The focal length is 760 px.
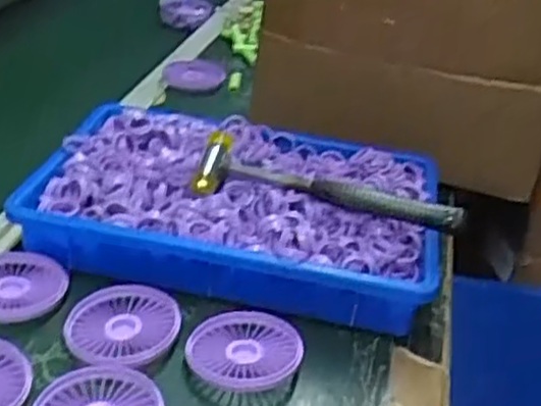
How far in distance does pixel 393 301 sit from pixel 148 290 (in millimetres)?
202

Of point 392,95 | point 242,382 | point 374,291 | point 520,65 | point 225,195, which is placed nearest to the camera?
point 242,382

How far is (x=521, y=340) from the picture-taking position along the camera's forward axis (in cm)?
105.0

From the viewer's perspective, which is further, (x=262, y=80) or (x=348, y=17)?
(x=262, y=80)

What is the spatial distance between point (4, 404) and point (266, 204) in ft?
0.893

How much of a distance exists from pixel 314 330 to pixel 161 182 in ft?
0.629

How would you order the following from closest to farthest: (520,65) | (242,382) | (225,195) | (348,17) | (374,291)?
(242,382)
(374,291)
(225,195)
(348,17)
(520,65)

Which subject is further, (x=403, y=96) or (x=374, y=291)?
(x=403, y=96)

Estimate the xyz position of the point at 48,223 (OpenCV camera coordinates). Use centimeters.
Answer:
(-18.6, 1.8, 63.5)

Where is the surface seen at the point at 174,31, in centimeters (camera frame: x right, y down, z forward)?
(-18.1, -32.5, 143.4)

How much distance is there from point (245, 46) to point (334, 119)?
26.3cm

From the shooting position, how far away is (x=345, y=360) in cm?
61.2

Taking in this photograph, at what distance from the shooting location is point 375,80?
977 mm

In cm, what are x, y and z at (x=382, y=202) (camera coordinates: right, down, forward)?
(9.4, 0.0, 63.9)

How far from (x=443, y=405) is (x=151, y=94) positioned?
605 mm

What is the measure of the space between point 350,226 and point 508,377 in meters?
0.541

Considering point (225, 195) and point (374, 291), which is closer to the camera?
point (374, 291)

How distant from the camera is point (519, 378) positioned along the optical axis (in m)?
1.069

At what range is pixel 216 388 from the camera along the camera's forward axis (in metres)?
0.562

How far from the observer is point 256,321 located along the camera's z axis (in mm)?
620

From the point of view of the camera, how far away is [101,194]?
674mm

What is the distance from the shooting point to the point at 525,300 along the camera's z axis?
1026 millimetres

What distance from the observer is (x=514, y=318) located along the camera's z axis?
1.035 meters
